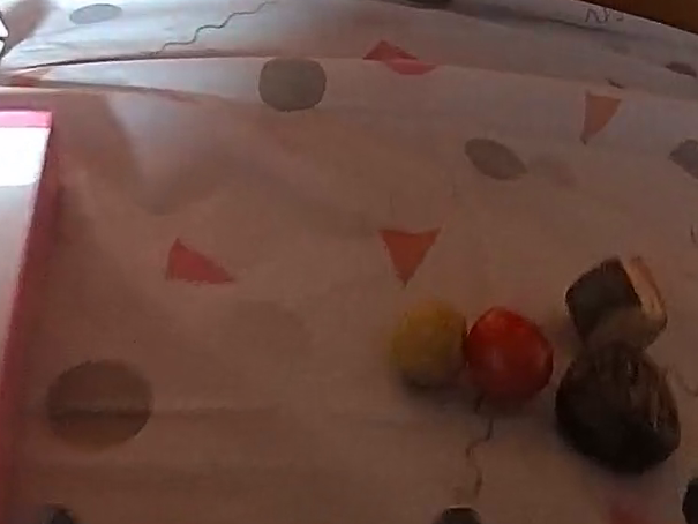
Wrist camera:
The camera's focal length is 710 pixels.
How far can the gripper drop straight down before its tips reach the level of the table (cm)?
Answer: 4.4
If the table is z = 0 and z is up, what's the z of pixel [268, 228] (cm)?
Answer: 0.0
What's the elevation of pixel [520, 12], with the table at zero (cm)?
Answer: 1.6
